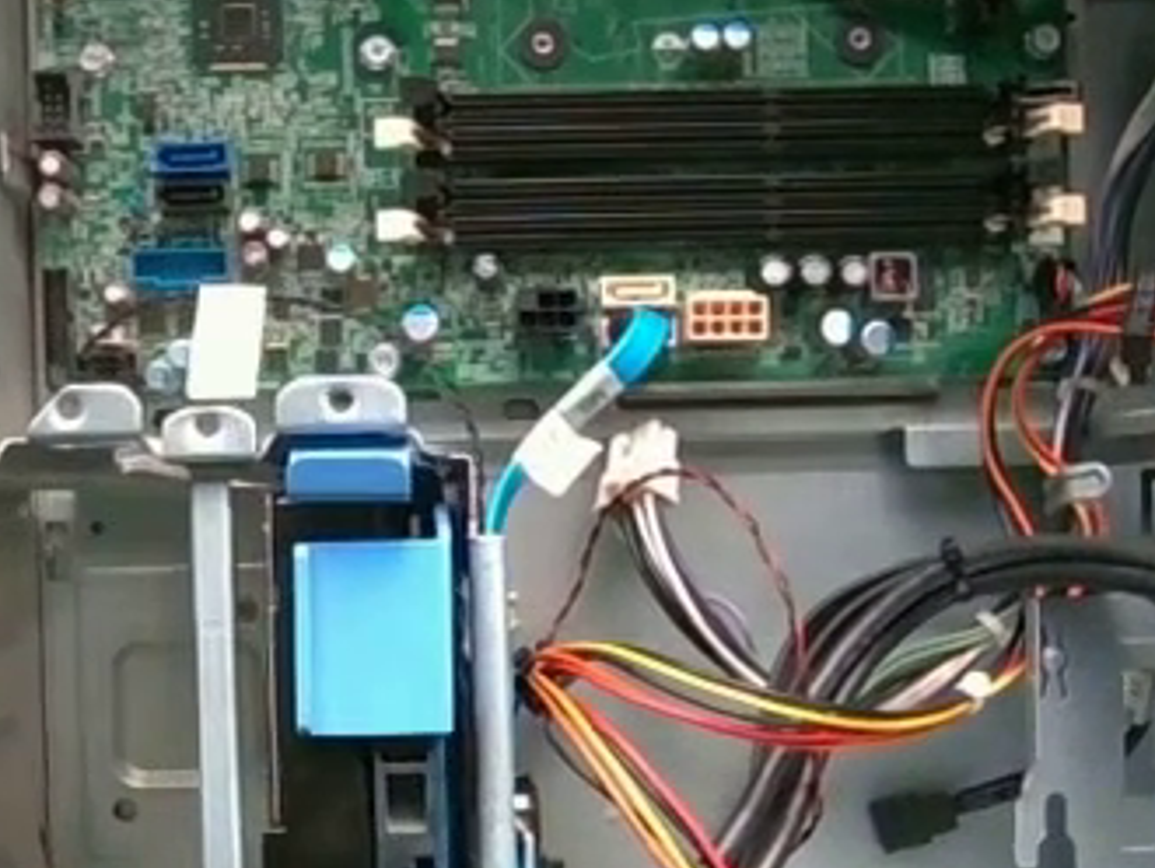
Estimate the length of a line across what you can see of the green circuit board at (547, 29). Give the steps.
Real size ≈ 24.3 cm
Endpoints: (36, 29), (1062, 29)
Size in the image = 1062 - 36 = 1026 px
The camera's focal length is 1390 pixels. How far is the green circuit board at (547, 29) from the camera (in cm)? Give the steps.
Depth = focal length × real size / size in the image = 1390 × 24.3 / 1026 = 32.9 cm
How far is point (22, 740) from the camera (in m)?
0.316
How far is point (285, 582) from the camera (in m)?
0.189
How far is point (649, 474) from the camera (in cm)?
31.3
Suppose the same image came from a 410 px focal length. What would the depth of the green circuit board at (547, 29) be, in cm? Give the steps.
Depth = focal length × real size / size in the image = 410 × 24.3 / 1026 = 9.7 cm
